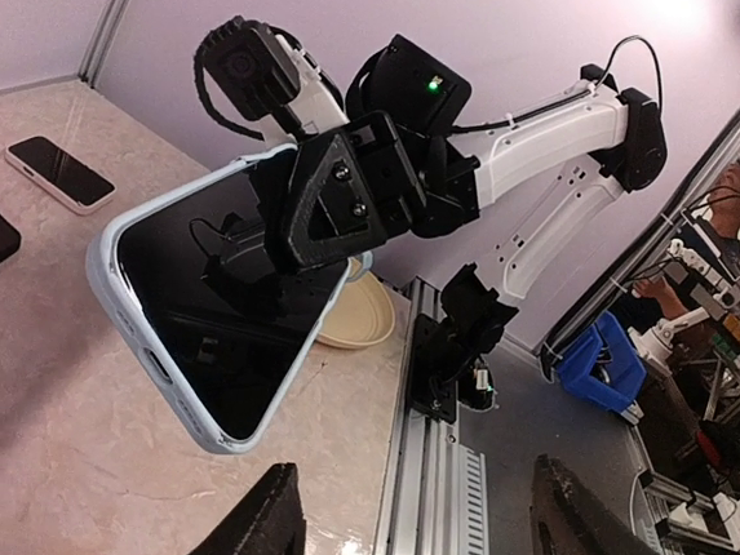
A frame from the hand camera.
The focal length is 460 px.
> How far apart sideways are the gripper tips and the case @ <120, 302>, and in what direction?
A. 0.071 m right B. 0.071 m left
B.
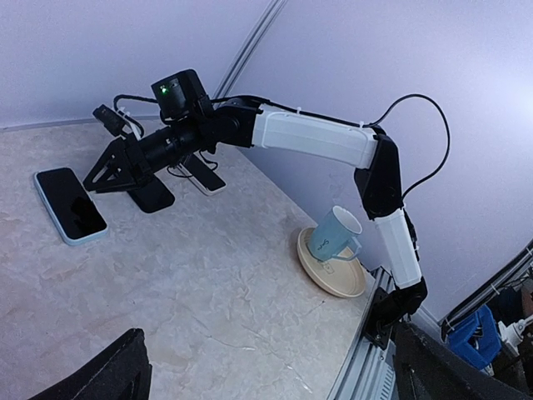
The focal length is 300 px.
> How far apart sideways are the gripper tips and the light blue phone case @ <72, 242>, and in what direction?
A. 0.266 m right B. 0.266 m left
B.
